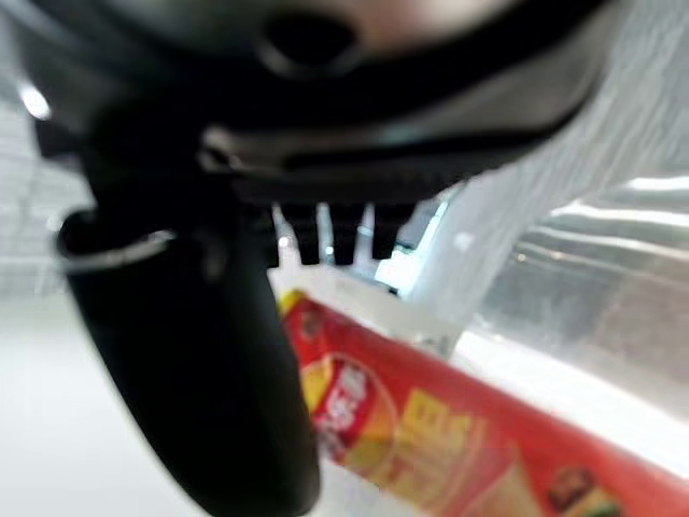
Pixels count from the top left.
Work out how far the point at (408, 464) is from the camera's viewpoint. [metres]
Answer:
0.099 metres.
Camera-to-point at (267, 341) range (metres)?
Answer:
0.062 metres.
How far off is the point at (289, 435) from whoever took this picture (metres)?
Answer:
0.065 metres.
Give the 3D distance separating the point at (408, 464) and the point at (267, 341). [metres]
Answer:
0.068 metres.
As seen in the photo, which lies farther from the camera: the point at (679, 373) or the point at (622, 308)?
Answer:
The point at (622, 308).
